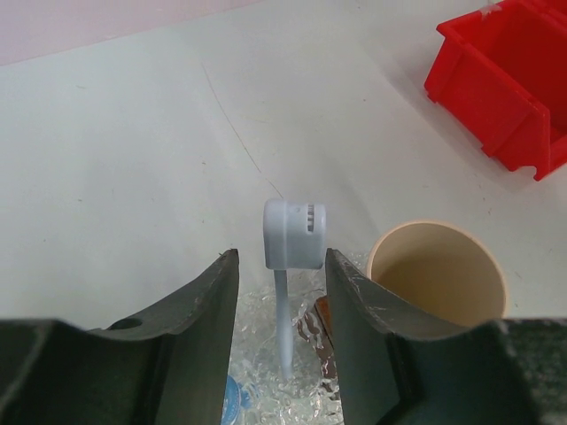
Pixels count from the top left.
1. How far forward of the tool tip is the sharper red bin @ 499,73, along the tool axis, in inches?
roughly 9 in
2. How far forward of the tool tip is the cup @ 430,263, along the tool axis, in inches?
roughly 2 in
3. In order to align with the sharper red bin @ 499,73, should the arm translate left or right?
right
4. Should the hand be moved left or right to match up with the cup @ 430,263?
right
